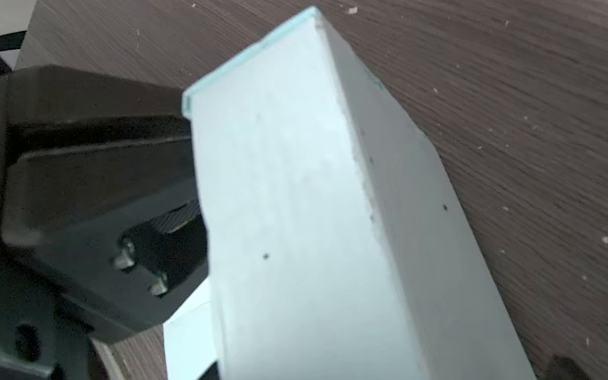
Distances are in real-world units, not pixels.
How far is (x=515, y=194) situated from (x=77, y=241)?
0.14 metres

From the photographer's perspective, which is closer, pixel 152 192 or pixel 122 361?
pixel 152 192

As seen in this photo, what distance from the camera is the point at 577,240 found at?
0.14m

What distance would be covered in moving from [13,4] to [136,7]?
286mm

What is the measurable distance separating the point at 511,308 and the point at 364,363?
10.7 centimetres

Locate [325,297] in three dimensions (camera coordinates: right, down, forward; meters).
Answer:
(0.004, 0.017, 0.081)

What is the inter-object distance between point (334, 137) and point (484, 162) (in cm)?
10.2

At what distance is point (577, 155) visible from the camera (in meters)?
0.14

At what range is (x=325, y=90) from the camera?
0.09 metres

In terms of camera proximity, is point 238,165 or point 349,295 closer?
point 349,295

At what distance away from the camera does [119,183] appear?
114mm

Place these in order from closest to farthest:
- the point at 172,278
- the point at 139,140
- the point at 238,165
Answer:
the point at 238,165 < the point at 139,140 < the point at 172,278

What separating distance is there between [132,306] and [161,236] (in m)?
0.02

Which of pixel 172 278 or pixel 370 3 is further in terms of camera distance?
pixel 370 3

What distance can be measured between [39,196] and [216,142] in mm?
38

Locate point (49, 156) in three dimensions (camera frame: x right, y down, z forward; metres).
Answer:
(-0.056, -0.008, 0.114)

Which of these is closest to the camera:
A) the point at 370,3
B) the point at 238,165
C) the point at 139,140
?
the point at 238,165

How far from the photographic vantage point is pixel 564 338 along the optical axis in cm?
14.5

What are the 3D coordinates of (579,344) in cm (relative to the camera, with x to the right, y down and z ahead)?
(9.4, 5.0, 14.1)

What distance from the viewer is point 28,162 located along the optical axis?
0.370 ft

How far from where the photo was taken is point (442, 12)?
17.9cm

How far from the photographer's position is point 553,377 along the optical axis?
86 millimetres

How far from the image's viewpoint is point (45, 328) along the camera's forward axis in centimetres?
11.4
